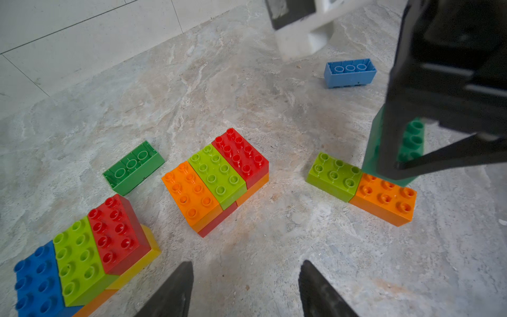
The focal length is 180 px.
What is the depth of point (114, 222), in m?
0.165
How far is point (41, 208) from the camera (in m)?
0.226
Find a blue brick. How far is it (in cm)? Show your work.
Location: (346, 73)
Opposite edges: (349, 60), (351, 85)
Apparent size = √((351 − 349)² + (85 − 60)²) = 25 px
Actual size ≈ 3.9 cm
Depth = focal length × actual size / apparent size = 180 × 3.9 / 25 = 28.1 cm
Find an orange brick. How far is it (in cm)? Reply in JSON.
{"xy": [388, 200], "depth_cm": 16.3}
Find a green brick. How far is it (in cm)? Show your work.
Location: (333, 175)
Opposite edges: (327, 192), (341, 161)
Apparent size = √((341 − 327)² + (192 − 161)²) = 34 px
Actual size ≈ 3.5 cm
Depth = focal length × actual size / apparent size = 180 × 3.5 / 34 = 18.5 cm
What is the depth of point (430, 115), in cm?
7.5
